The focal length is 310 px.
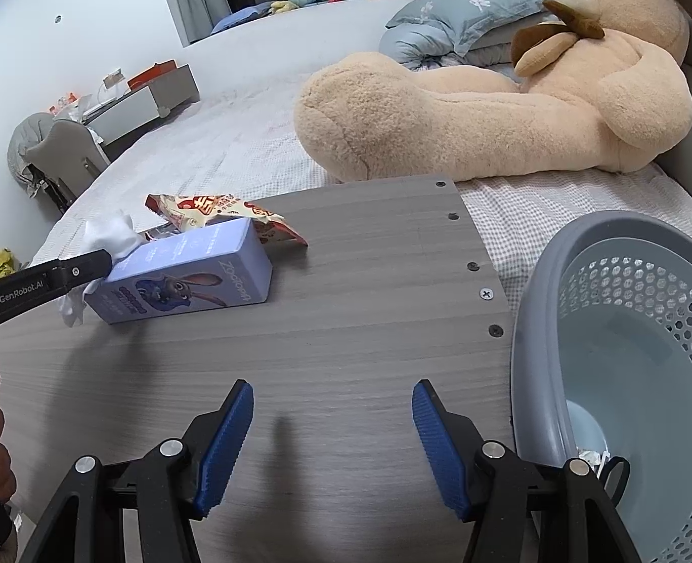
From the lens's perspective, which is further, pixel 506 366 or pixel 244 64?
pixel 244 64

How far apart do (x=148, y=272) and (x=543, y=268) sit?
0.22 metres

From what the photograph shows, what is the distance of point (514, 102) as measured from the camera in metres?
0.37

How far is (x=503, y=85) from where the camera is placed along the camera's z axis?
539mm

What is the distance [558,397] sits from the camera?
0.09m

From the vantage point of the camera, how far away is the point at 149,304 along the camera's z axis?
18.3 centimetres

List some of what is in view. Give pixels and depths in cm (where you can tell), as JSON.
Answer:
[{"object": "snack bag", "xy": [224, 213], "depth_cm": 18.2}, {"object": "tissue", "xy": [111, 238], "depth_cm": 16.8}, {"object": "table", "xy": [356, 324], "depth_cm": 16.4}, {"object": "carton", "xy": [188, 278], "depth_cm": 16.7}, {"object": "grey perforated trash basket", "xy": [634, 375]}]

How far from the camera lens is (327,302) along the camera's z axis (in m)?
0.18

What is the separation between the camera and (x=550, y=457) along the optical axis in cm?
8.1

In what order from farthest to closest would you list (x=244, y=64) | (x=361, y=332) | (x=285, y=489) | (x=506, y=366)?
(x=244, y=64), (x=361, y=332), (x=506, y=366), (x=285, y=489)

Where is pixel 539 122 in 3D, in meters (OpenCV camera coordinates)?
(0.287, -0.244, 0.354)

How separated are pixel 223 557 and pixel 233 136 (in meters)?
0.88

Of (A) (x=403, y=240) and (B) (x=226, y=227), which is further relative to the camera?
(A) (x=403, y=240)

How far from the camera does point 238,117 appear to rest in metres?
0.91

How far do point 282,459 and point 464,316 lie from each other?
0.12 meters

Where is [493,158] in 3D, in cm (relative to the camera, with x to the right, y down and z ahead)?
(20.5, -17.5, 37.5)

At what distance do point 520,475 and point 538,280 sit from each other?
10.2cm

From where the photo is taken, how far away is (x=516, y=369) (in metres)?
0.12
